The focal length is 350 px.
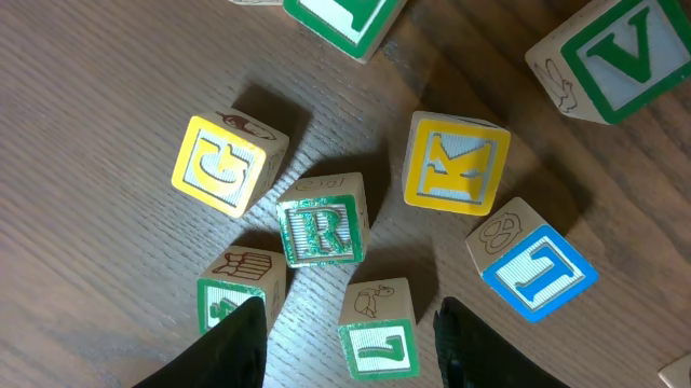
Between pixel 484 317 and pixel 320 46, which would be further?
pixel 484 317

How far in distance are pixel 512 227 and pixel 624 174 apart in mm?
54

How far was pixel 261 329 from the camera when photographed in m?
0.09

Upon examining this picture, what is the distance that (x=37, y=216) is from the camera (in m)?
0.18

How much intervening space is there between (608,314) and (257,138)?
0.17 metres

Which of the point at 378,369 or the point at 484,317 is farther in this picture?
the point at 484,317

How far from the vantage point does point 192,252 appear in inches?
6.93

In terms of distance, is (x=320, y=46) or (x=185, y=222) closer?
(x=320, y=46)

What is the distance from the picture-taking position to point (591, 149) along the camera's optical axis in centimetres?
13.8

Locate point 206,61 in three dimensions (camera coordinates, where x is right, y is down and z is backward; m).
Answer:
(-0.059, -0.055, -0.146)

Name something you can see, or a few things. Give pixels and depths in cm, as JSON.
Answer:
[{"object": "counter", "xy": [97, 248], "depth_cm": 18.2}, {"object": "green block", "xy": [380, 344], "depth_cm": 14.3}, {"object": "yellow block", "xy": [225, 163], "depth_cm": 12.6}]

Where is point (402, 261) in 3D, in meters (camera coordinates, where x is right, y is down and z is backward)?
(0.025, 0.031, -0.164)

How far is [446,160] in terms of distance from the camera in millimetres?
116

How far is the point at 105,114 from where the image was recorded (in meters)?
0.16

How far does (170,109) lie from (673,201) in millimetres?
215

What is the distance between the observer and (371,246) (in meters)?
0.16

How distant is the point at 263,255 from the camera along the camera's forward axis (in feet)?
0.54

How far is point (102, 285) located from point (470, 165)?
0.653 ft
